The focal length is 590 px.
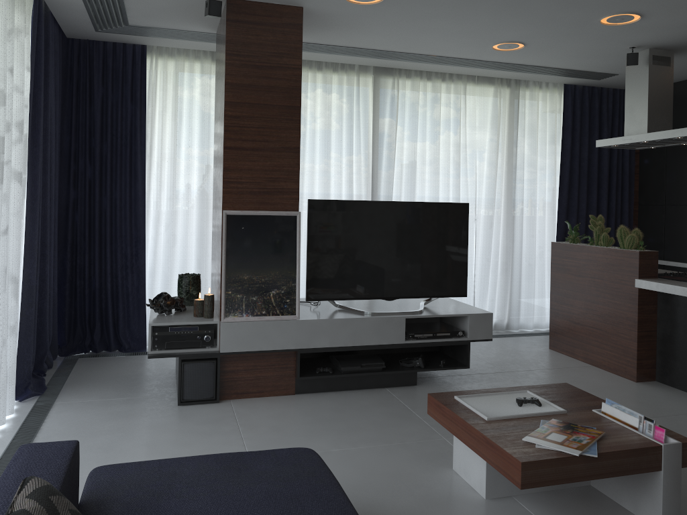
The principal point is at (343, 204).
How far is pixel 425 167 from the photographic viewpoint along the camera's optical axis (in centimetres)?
575

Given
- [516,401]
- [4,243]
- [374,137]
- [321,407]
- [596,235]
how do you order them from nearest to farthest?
1. [516,401]
2. [4,243]
3. [321,407]
4. [596,235]
5. [374,137]

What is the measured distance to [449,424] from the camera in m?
2.68

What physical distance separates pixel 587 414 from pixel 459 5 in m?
2.52

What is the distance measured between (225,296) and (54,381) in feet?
4.68

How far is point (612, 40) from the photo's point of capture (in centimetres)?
452

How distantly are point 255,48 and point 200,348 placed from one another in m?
1.94

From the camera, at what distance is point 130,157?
4.93 m

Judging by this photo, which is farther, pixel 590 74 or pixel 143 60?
pixel 590 74

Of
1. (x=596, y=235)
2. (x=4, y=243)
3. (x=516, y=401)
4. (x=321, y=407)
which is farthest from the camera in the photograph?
(x=596, y=235)

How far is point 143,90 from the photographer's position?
4968 mm

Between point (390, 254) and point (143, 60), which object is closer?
point (390, 254)

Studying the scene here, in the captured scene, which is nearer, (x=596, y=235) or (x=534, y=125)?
(x=596, y=235)

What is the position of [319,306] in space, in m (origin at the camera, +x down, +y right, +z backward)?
(0.75, -0.17, -4.35)

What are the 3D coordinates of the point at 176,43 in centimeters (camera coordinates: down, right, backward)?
(-132, -138, -488)

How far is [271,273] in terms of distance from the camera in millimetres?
3817

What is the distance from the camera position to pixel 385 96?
5647mm

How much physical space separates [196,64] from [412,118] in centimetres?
205

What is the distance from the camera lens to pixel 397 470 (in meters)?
2.82

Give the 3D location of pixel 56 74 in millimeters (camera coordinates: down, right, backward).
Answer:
(-972, -2151, -4434)

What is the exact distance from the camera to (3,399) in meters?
3.24

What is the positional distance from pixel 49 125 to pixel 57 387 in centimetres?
178

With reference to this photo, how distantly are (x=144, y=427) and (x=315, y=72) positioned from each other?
338cm
